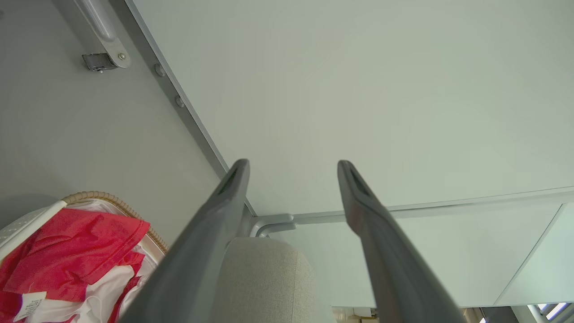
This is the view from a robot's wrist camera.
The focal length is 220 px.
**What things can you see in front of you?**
I can see pale panels with grey metal edging, a basket of red and white fabric, a rounded beige object and my two grey gripper fingers.

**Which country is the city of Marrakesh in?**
Morocco

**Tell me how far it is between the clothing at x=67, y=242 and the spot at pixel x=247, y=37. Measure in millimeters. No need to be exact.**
561 mm.

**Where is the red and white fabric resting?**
The red and white fabric is in a round basket with a woven-looking rim.

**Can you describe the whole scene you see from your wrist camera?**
Your two grey gripper fingers reach up from the bottom, open and with nothing between them, in front of large pale panels with grey metal edging. A rounded beige, fabric-like object sits low in the middle, and some cloth is bundled at the lower left. A bit of a cluttered area shows at the bottom right.

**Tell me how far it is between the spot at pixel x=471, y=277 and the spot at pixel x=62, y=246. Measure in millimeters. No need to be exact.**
1540 mm.

